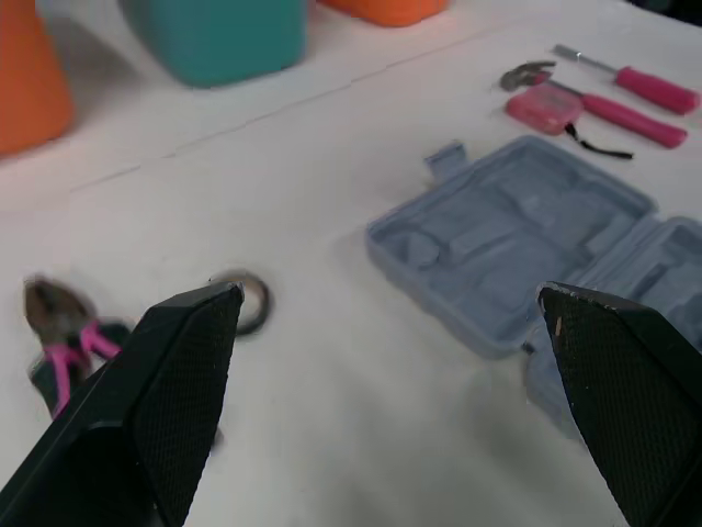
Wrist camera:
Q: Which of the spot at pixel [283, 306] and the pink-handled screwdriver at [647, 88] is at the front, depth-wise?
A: spot at pixel [283, 306]
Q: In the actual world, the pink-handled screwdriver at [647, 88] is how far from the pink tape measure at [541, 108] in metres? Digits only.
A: 0.144
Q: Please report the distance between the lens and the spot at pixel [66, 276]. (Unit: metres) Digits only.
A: 0.270
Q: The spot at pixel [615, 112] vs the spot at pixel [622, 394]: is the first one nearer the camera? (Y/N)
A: N
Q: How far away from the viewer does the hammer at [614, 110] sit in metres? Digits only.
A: 0.416
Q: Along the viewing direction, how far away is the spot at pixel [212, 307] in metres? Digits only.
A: 0.081
